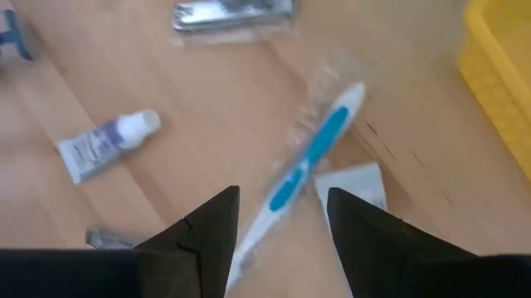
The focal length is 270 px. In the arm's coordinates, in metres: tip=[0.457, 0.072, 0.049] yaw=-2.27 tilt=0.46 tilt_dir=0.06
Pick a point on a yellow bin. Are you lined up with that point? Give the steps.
Yellow bin: pixel (502, 74)
Going straight down, the gripper lands at: (309, 179)
Gap right in the picture ~ 0.078 m
Gap up in the picture ~ 0.049 m
Picture right, in the arm's axes = (cos(yaw), sin(yaw)) = (cos(-2.27), sin(-2.27)) = (-0.644, -0.765)
Picture up, in the arm's axes = (-sin(yaw), cos(yaw)) = (0.765, -0.644)
Move = gap right * picture right + gap up * picture up = 0.078 * (-0.644, -0.765) + 0.049 * (0.765, -0.644) = (-0.013, -0.091) m
New position = tip + move = (0.457, 0.072) + (-0.013, -0.091) = (0.444, -0.019) m
Length of the move = sqrt((-0.013)**2 + (-0.091)**2) = 0.092 m
Lined up (within 0.02 m)? 0.092 >= 0.02, so no
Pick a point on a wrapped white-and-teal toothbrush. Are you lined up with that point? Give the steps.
Wrapped white-and-teal toothbrush: pixel (309, 161)
Going straight down, the gripper lands at: (309, 179)
Gap right in the picture ~ 0.000 m
Gap up in the picture ~ 0.011 m
Picture right, in the arm's axes = (cos(yaw), sin(yaw)) = (cos(-2.27), sin(-2.27)) = (-0.644, -0.765)
Picture up, in the arm's axes = (-sin(yaw), cos(yaw)) = (0.765, -0.644)
Move = gap right * picture right + gap up * picture up = 0.000 * (-0.644, -0.765) + 0.011 * (0.765, -0.644) = (0.008, -0.007) m
New position = tip + move = (0.457, 0.072) + (0.008, -0.007) = (0.465, 0.065) m
Length of the move = sqrt(0.008**2 + (-0.007)**2) = 0.011 m
Lined up (within 0.02 m)? 0.011 < 0.02, so yes
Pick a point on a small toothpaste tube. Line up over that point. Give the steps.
Small toothpaste tube: pixel (109, 142)
Going straight down, the gripper lands at: (309, 179)
Gap right in the picture ~ -0.137 m
Gap up in the picture ~ 0.020 m
Picture right, in the arm's axes = (cos(yaw), sin(yaw)) = (cos(-2.27), sin(-2.27)) = (-0.644, -0.765)
Picture up, in the arm's axes = (-sin(yaw), cos(yaw)) = (0.765, -0.644)
Move = gap right * picture right + gap up * picture up = -0.137 * (-0.644, -0.765) + 0.020 * (0.765, -0.644) = (0.104, 0.092) m
New position = tip + move = (0.457, 0.072) + (0.104, 0.092) = (0.561, 0.164) m
Length of the move = sqrt(0.104**2 + 0.092**2) = 0.139 m
Lined up before the move (within 0.02 m)? 0.139 >= 0.02, so no
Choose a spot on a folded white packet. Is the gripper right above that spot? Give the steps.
Folded white packet: pixel (353, 184)
Going straight down, the gripper lands at: (309, 179)
Gap right in the picture ~ 0.025 m
Gap up in the picture ~ -0.001 m
Picture right, in the arm's axes = (cos(yaw), sin(yaw)) = (cos(-2.27), sin(-2.27)) = (-0.644, -0.765)
Picture up, in the arm's axes = (-sin(yaw), cos(yaw)) = (0.765, -0.644)
Move = gap right * picture right + gap up * picture up = 0.025 * (-0.644, -0.765) + (-0.001) * (0.765, -0.644) = (-0.017, -0.018) m
New position = tip + move = (0.457, 0.072) + (-0.017, -0.018) = (0.440, 0.054) m
Length of the move = sqrt((-0.017)**2 + (-0.018)**2) = 0.025 m
Lined up (within 0.02 m)? 0.025 >= 0.02, so no
